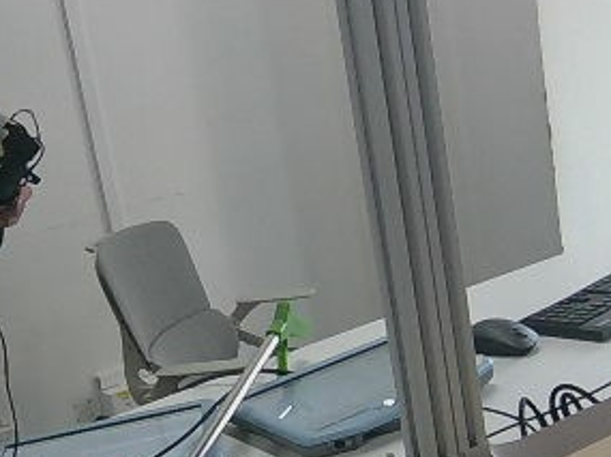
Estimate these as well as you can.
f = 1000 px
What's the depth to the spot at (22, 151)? Approx. 4.0 feet
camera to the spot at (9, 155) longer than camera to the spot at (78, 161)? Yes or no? No
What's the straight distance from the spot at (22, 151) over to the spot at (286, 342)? Approx. 1.4 feet
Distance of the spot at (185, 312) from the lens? Approx. 7.4 feet
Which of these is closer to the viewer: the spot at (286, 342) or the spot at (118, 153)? The spot at (286, 342)
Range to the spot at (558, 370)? Approx. 4.2 feet
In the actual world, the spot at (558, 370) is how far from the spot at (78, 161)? Approx. 5.3 feet
